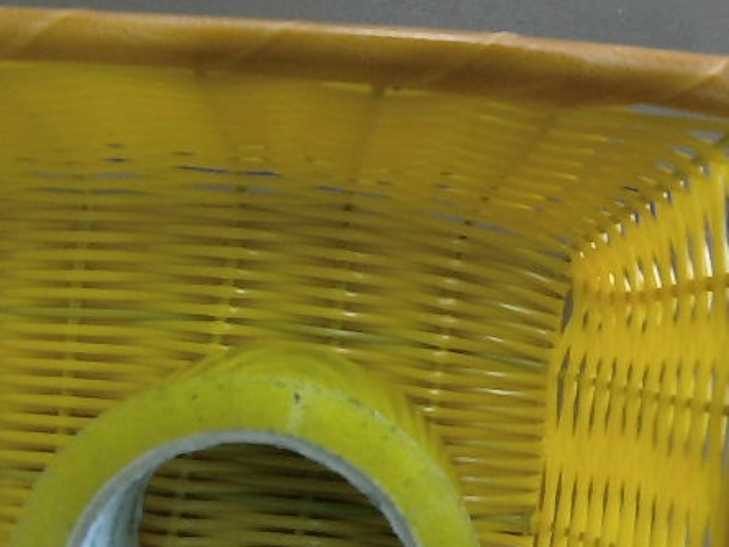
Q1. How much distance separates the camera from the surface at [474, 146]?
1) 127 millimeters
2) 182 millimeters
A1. 2

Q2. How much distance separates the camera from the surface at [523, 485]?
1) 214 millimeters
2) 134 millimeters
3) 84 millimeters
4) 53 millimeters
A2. 1

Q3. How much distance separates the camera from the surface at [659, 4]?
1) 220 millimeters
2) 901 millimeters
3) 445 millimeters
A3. 1

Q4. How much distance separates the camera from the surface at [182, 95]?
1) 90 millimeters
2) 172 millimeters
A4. 2

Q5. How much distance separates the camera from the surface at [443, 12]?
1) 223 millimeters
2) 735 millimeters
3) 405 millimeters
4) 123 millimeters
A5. 1

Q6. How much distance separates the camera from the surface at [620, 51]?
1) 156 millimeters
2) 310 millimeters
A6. 1

